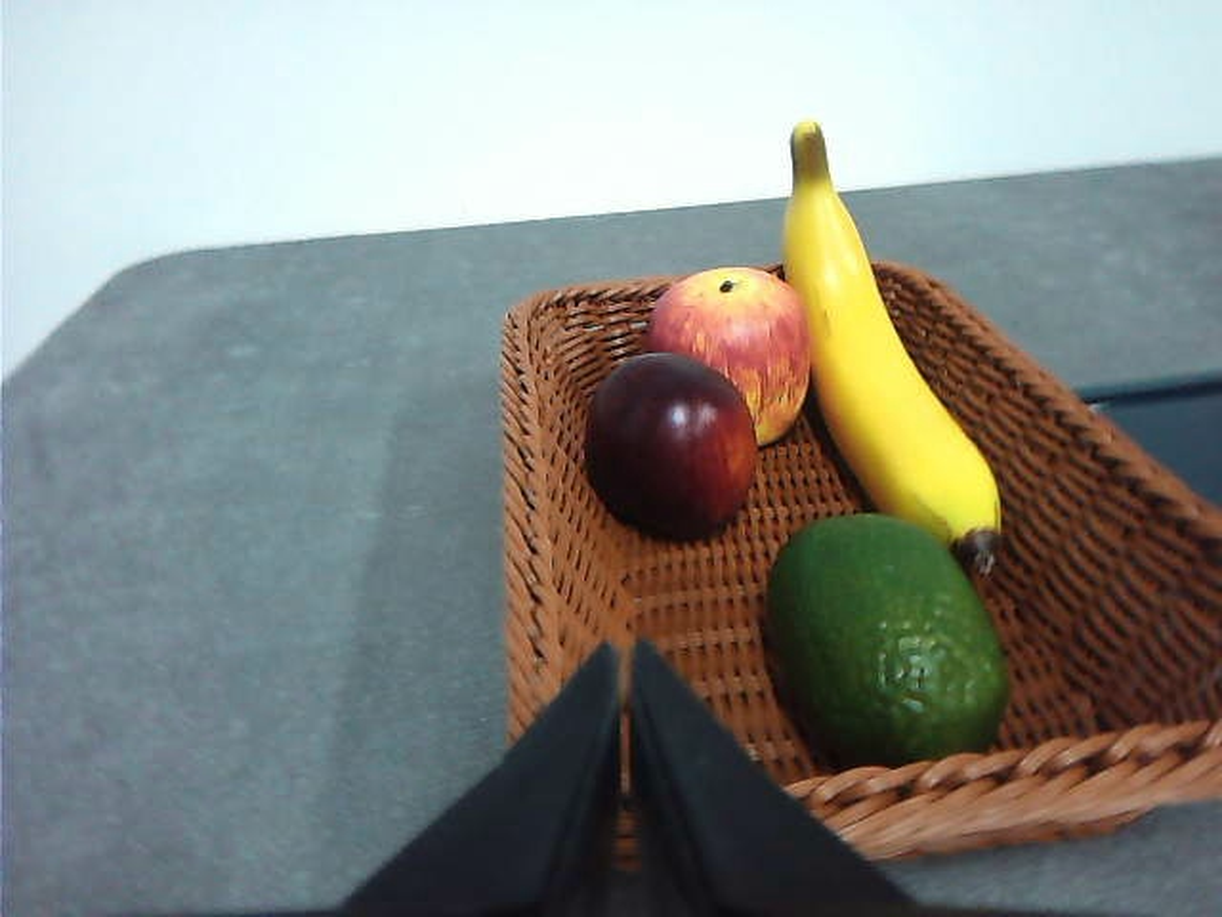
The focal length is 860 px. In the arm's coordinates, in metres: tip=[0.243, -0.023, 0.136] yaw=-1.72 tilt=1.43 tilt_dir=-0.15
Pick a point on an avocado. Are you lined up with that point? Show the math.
Avocado: pixel (888, 640)
Going straight down, the gripper lands: below the picture
Offset right in the picture ≈ 0.063 m
Offset up in the picture ≈ 0.074 m
Picture right, in the arm's axes = (cos(yaw), sin(yaw)) = (cos(-1.72), sin(-1.72)) = (-0.149, -0.989)
Picture up, in the arm's axes = (-sin(yaw), cos(yaw)) = (0.989, -0.149)
Move = offset right × picture right + offset up × picture up = 0.063 × (-0.149, -0.989) + 0.074 × (0.989, -0.149) = (0.064, -0.073) m
Goal = tip + move = (0.243, -0.023) + (0.064, -0.073) = (0.307, -0.096) m
Distance to move = √(0.064² + (-0.073)²) = 0.097 m
Lined up (within 0.02 m)? 0.097 ≥ 0.02, so no
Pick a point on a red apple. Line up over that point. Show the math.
Red apple: pixel (736, 341)
Going straight down, the gripper lands: below the picture
Offset right in the picture ≈ 0.041 m
Offset up in the picture ≈ 0.223 m
Picture right, in the arm's axes = (cos(yaw), sin(yaw)) = (cos(-1.72), sin(-1.72)) = (-0.149, -0.989)
Picture up, in the arm's axes = (-sin(yaw), cos(yaw)) = (0.989, -0.149)
Move = offset right × picture right + offset up × picture up = 0.041 × (-0.149, -0.989) + 0.223 × (0.989, -0.149) = (0.214, -0.074) m
Goal = tip + move = (0.243, -0.023) + (0.214, -0.074) = (0.457, -0.097) m
Distance to move = √(0.214² + (-0.074)²) = 0.226 m
Lined up to begin with (within 0.02 m)? 0.226 ≥ 0.02, so no
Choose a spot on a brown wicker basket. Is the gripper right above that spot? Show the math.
Brown wicker basket: pixel (556, 575)
Going straight down, the gripper lands: below the picture
Offset right in the picture ≈ -0.022 m
Offset up in the picture ≈ 0.099 m
Picture right, in the arm's axes = (cos(yaw), sin(yaw)) = (cos(-1.72), sin(-1.72)) = (-0.149, -0.989)
Picture up, in the arm's axes = (-sin(yaw), cos(yaw)) = (0.989, -0.149)
Move = offset right × picture right + offset up × picture up = -0.022 × (-0.149, -0.989) + 0.099 × (0.989, -0.149) = (0.101, 0.007) m
Goal = tip + move = (0.243, -0.023) + (0.101, 0.007) = (0.344, -0.016) m
Distance to move = √(0.101² + 0.007²) = 0.101 m
Lined up (within 0.02 m)? 0.101 ≥ 0.02, so no
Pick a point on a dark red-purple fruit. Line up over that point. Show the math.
Dark red-purple fruit: pixel (669, 442)
Going straight down, the gripper lands: below the picture
Offset right in the picture ≈ 0.013 m
Offset up in the picture ≈ 0.170 m
Picture right, in the arm's axes = (cos(yaw), sin(yaw)) = (cos(-1.72), sin(-1.72)) = (-0.149, -0.989)
Picture up, in the arm's axes = (-sin(yaw), cos(yaw)) = (0.989, -0.149)
Move = offset right × picture right + offset up × picture up = 0.013 × (-0.149, -0.989) + 0.170 × (0.989, -0.149) = (0.166, -0.038) m
Goal = tip + move = (0.243, -0.023) + (0.166, -0.038) = (0.409, -0.061) m
Distance to move = √(0.166² + (-0.038)²) = 0.170 m
Lined up to begin with (within 0.02 m)? 0.170 ≥ 0.02, so no
